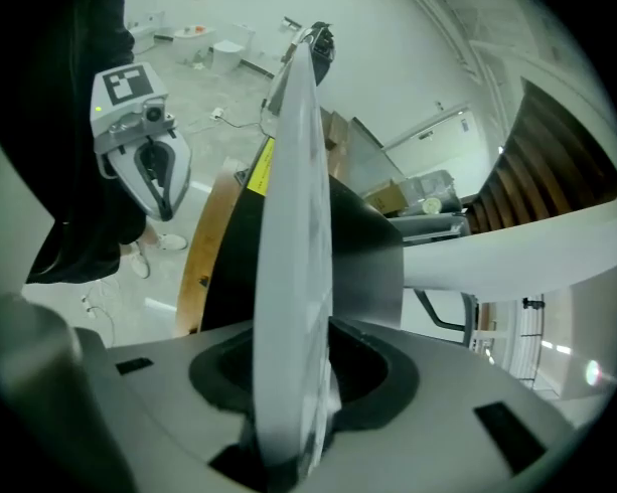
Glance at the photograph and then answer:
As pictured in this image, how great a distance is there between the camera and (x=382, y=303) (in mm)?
228

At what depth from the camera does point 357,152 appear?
2130 mm

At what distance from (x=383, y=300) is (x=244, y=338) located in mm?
231

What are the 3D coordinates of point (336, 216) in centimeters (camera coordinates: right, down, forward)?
(3.7, -3.9, 19.4)

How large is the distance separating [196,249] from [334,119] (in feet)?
8.691

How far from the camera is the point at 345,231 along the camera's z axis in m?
0.199

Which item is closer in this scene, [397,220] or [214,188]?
[214,188]

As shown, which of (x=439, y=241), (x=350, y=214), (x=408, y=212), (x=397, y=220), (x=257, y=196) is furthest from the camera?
(x=408, y=212)

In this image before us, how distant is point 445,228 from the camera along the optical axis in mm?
720

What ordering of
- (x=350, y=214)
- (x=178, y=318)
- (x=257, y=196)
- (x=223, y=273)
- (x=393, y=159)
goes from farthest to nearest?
(x=393, y=159) > (x=178, y=318) > (x=350, y=214) > (x=257, y=196) > (x=223, y=273)

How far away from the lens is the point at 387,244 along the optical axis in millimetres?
250

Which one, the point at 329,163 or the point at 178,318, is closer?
the point at 178,318

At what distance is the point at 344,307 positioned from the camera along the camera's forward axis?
183 mm

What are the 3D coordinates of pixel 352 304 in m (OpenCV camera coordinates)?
(0.059, 0.077, 0.191)

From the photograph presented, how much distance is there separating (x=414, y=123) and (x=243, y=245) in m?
3.632

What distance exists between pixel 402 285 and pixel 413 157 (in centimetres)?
372.2

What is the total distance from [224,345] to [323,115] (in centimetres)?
293.5

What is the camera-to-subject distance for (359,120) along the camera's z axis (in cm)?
220.4

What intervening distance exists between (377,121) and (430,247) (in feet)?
8.894

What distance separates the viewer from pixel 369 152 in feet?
7.683

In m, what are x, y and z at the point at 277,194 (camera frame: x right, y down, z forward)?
(-0.012, -0.020, 0.055)

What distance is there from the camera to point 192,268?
0.482 meters

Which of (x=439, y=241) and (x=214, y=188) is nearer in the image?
(x=214, y=188)
